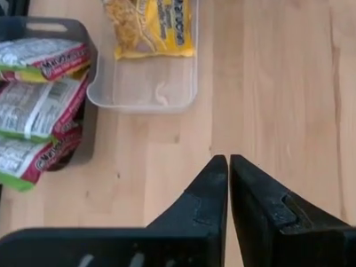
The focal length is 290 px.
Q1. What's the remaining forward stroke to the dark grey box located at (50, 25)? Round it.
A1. That'd be 12 inches.

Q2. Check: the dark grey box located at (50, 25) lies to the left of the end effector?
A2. Yes.

